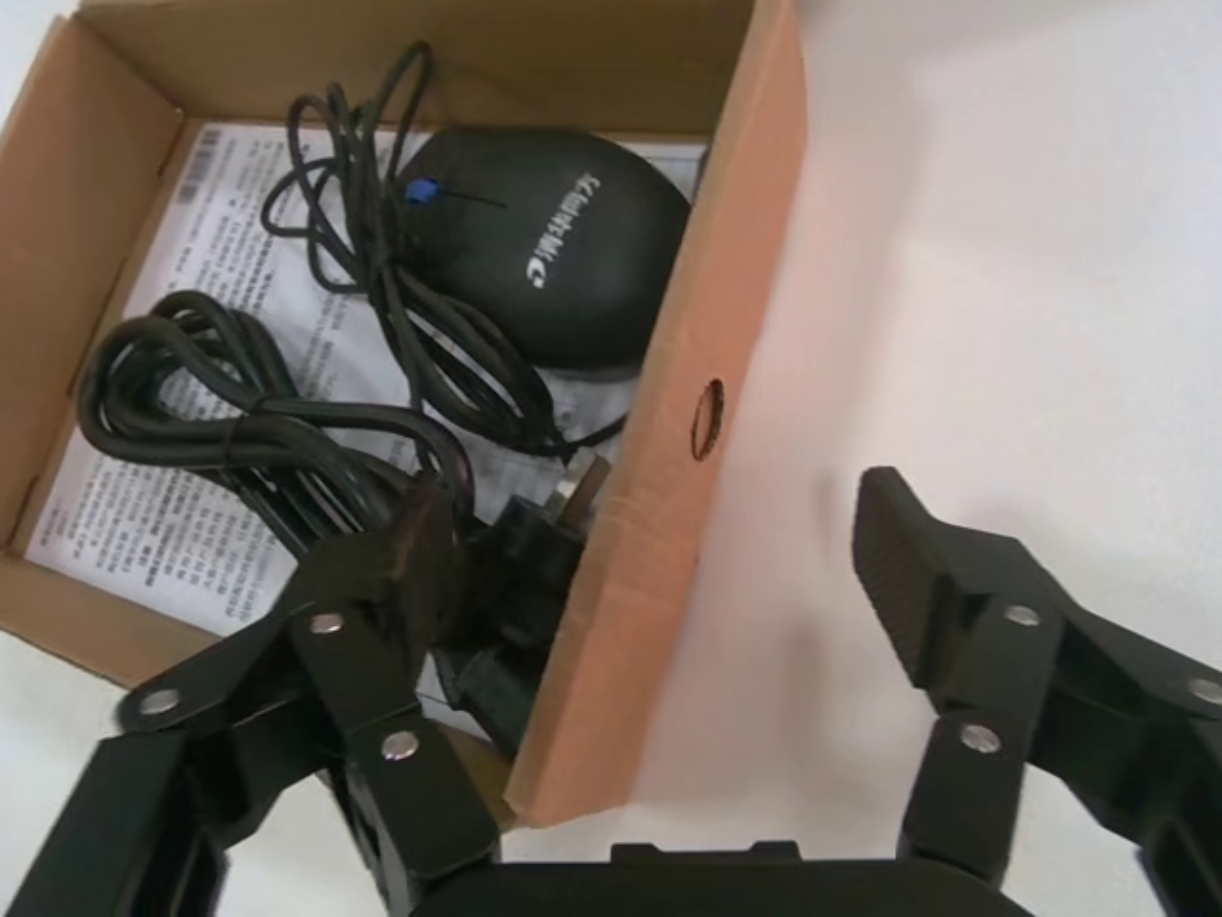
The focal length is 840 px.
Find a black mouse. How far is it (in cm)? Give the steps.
Location: (547, 218)
Endpoints: (501, 327), (564, 131)
Size in the image = √((564 − 501)² + (327 − 131)²) = 206 px
Actual size ≈ 5.3 cm
Distance from the camera = focal length × actual size ÷ size in the image = 840 × 5.3 ÷ 206 = 21.6 cm
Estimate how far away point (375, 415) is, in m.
0.203
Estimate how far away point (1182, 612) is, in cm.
16.6
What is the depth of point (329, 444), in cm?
20.5
